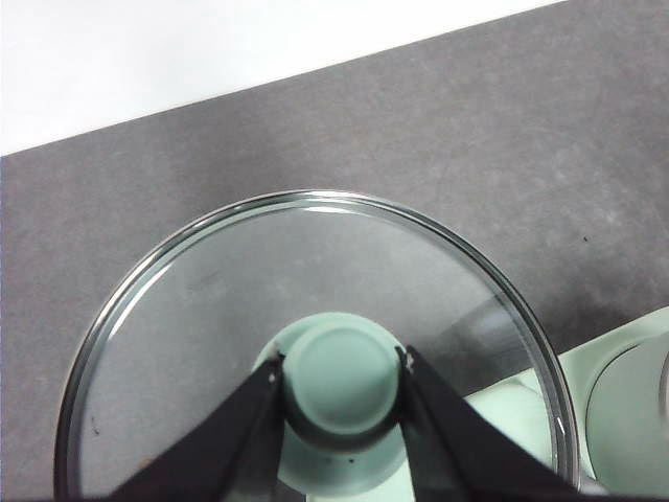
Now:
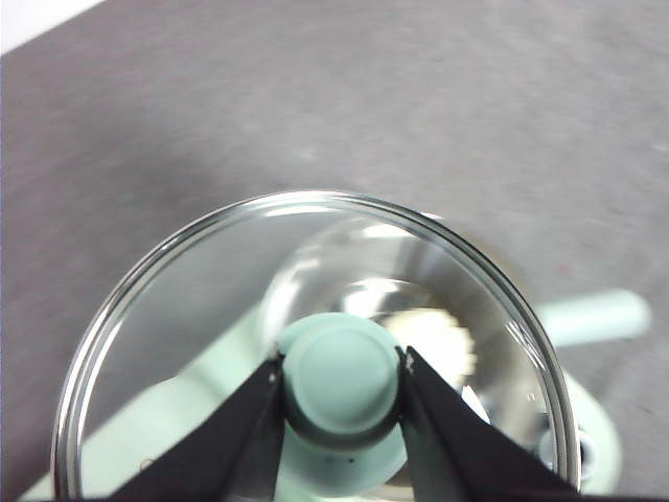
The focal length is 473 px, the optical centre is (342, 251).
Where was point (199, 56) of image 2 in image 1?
[527, 103]
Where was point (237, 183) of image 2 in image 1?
[544, 225]
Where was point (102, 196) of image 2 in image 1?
[425, 199]
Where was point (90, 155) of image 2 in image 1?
[421, 162]
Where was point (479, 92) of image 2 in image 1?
out of view
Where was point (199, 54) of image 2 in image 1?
[527, 101]
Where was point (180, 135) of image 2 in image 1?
[499, 167]
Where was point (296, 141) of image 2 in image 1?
[605, 203]
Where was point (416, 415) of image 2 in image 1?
on the gripper
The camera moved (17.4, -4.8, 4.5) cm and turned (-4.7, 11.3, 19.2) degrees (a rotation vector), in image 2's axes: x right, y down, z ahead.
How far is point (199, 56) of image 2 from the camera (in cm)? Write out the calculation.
Same point in image 1: (527, 103)
Lens distortion: small
With the camera's turn undone = (527, 103) rotated by (4.7, -11.3, -19.2) degrees = (368, 30)
Parallax in x = 368 - 199 = 169 px
Pixels from centre = 368 - 342 = 26 px
Depth = (focal length · move right - pixels from centre · move ahead) / parallax = (473 · 17.4 - 26 · 4.5) / 169 = (8230.2 - 117) / 169 = 8113.2 / 169 = 48.0 cm
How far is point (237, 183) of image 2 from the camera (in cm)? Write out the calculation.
Same point in image 1: (544, 225)
Lens distortion: small
With the camera's turn undone = (544, 225) rotated by (4.7, -11.3, -19.2) degrees = (420, 142)
Parallax in x = 420 - 237 = 183 px
Pixels from centre = 420 - 342 = 78 px
Depth = (focal length · move right - pixels from centre · move ahead) / parallax = (473 · 17.4 - 78 · 4.5) / 183 = (8230.2 - 351) / 183 = 7879.2 / 183 = 43.1 cm
